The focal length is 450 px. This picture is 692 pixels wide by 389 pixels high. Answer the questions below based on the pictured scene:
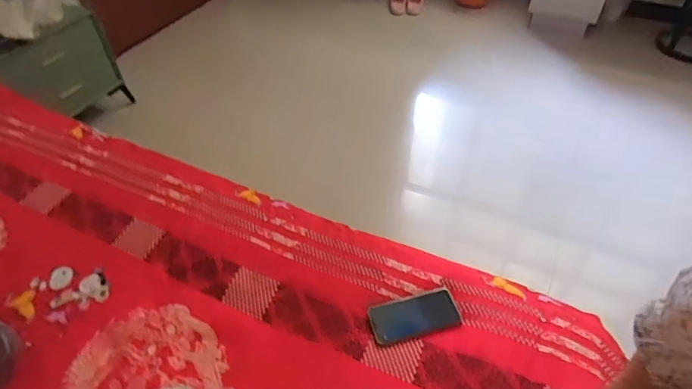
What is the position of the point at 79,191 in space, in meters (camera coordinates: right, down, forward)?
(-0.660, -0.007, 1.103)

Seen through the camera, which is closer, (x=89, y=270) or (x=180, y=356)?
(x=180, y=356)

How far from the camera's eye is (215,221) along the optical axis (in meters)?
1.001

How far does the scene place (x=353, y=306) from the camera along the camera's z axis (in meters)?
0.848

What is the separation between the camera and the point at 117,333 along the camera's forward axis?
2.657ft

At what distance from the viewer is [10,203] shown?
3.471ft

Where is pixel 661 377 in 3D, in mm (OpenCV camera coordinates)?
(202, 117, 286)

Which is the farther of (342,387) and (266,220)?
(266,220)

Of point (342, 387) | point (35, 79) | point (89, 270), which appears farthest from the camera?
point (35, 79)

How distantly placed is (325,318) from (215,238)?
0.314 m

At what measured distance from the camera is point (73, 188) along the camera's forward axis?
1116 mm

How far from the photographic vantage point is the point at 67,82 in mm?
2141

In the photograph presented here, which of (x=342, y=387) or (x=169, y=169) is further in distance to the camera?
(x=169, y=169)

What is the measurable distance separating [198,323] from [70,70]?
1.841 m

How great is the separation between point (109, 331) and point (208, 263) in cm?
21.2

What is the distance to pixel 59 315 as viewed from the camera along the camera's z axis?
0.827m

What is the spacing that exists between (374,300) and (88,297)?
1.806 ft

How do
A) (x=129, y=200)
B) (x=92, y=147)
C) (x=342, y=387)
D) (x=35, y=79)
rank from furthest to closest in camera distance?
(x=35, y=79) > (x=92, y=147) > (x=129, y=200) > (x=342, y=387)

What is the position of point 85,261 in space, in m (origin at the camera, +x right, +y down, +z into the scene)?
(-0.535, 0.138, 0.916)

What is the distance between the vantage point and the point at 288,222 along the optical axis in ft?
3.271

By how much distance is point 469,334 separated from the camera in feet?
2.625

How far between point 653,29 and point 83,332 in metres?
2.770

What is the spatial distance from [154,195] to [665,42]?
260.1 centimetres
